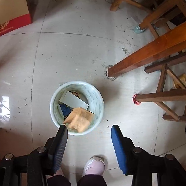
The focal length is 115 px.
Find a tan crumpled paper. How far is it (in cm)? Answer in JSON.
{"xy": [79, 120], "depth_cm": 39.2}
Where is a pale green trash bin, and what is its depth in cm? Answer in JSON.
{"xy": [98, 98], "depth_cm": 40.0}
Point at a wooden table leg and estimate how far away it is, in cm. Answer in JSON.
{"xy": [154, 50], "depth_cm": 25.9}
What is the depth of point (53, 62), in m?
0.53
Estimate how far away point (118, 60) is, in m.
0.62
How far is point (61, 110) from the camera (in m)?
0.47
